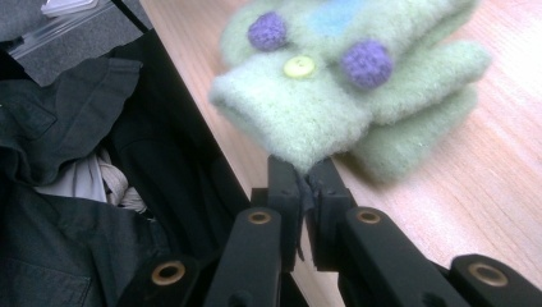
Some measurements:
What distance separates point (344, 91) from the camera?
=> 83 mm
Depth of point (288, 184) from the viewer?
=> 74 mm
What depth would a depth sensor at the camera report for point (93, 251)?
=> 197 mm
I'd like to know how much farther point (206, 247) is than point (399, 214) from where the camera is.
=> 98 mm
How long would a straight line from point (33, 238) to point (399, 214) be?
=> 218 mm
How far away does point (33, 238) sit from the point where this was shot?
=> 178 mm
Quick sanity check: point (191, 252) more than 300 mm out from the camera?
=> no
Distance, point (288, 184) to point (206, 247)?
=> 161 mm
